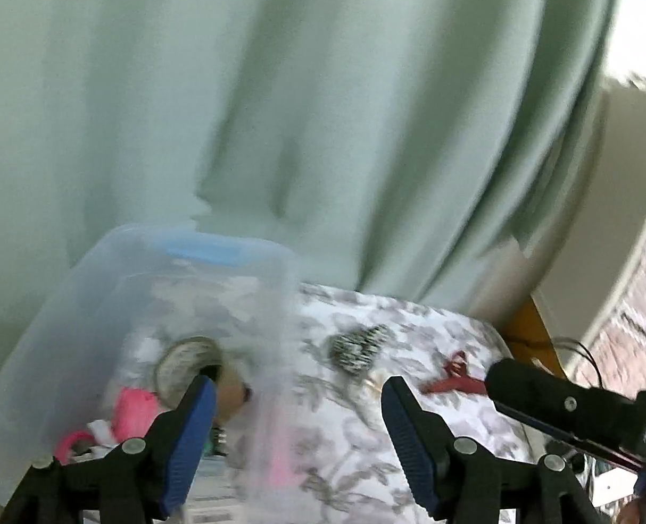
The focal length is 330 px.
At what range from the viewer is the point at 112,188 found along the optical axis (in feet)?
1.138

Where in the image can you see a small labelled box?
[210, 518]

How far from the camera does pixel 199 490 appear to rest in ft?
0.681

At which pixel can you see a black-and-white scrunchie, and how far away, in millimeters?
(359, 348), 429 millimeters

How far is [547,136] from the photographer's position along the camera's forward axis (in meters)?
0.359

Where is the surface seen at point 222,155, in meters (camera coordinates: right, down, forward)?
(-0.138, -0.153, 0.431)

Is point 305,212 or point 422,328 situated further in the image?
point 422,328

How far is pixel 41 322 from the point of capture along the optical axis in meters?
0.184

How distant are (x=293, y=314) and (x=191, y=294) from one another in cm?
27.7

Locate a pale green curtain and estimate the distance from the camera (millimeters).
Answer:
(245,93), 373 millimeters

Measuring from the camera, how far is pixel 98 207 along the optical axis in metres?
0.353

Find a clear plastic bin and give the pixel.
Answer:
[48,337]

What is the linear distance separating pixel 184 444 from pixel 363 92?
0.400 m

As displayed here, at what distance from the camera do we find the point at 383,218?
19.71 inches

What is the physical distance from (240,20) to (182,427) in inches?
16.51

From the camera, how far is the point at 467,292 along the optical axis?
1.892ft

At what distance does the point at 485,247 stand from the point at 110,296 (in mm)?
542

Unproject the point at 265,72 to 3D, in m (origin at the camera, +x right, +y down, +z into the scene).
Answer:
(-0.063, -0.233, 0.345)

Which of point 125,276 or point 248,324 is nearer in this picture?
point 125,276

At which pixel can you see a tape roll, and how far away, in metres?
(187, 364), 0.308 metres

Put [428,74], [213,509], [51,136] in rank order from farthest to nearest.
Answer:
[428,74], [51,136], [213,509]

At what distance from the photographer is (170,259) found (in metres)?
0.333
